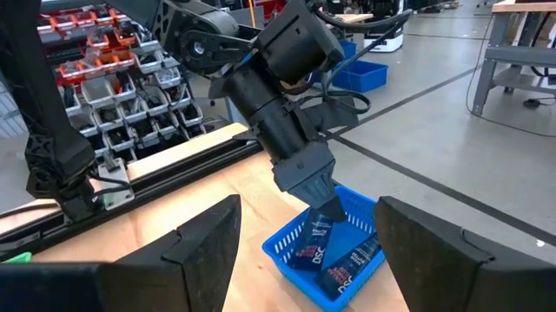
Prompt: Is point [110, 175] farther from the camera than point [451, 110], or is it the other way around? Tell me briefly.
Response: Of point [110, 175] and point [451, 110], the more remote from the camera is point [451, 110].

Prompt: Is the gap between the camera and point [113, 104] smaller than 500 centimetres? Write 1 for yes and 0 for no.
Response: 1

Prompt: In three-dimensional space, how far apart are point [36, 29] and point [505, 117]? Report lengths in centimetres. Tell me briefly.
Response: The estimated distance from point [505, 117] to point [36, 29] is 281 centimetres.

Prompt: Please compute the straight-line distance between point [490, 124] and point [451, 110]. Report lengths in centimetres. Tell me briefly.
Response: The direct distance between point [490, 124] and point [451, 110] works out to 35 centimetres.

Prompt: Depth estimate for point [490, 124], please. Report lengths in centimetres. Tell me briefly.
Response: The camera sees point [490, 124] at a depth of 216 centimetres.

Prompt: Could you figure out which of point [334, 139] and point [36, 29] is farther away? Tell me briefly.
Response: Of point [334, 139] and point [36, 29], the one with the larger depth is point [334, 139].

Prompt: I want to know how far point [505, 117] is from the camera. Report lengths in centimetres. Tell me briefly.
Response: The range from the camera to point [505, 117] is 221 centimetres.

